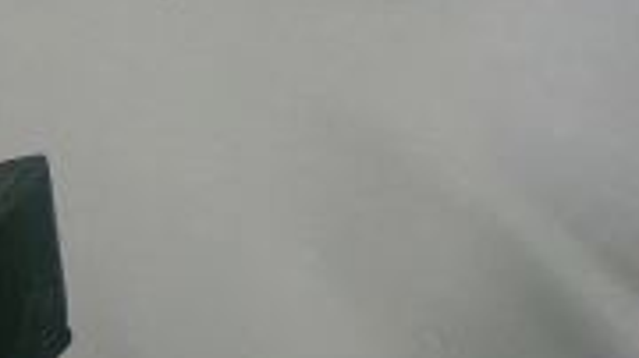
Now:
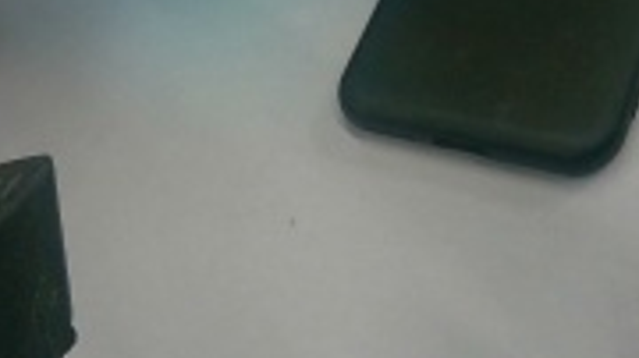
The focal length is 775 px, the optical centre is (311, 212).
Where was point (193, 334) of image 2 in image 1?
[45, 111]
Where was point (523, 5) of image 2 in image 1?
out of view
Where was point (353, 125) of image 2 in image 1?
out of view
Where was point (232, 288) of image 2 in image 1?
[92, 64]
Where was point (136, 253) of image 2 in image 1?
out of view
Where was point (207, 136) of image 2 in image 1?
out of view
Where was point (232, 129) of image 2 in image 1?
out of view
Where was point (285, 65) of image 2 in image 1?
out of view
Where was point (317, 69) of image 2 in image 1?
out of view
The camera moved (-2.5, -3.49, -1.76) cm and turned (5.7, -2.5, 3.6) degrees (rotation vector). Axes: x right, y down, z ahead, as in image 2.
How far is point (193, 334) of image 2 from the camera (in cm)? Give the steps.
Match in image 1: (45, 111)
Lens distortion: small
Corrected for the turn = (45, 111) rotated by (-5.7, 2.5, -3.6) degrees = (81, 205)
Shift in y = 205 − 334 = -129 px
Pixels from centre = 205 − 212 = -7 px
Depth = (focal length × move down − pixels from centre × move ahead) / shift = (775 × (-3.49) − (-7) × (-1.76)) / (-129) = (-2704.75 − 12.32) / (-129) = -2717.07 / (-129) = 21.1 cm
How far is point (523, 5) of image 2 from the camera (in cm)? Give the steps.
Match in image 1: out of view, so can't triangulate
Depth by eye ≈ 20.5 cm
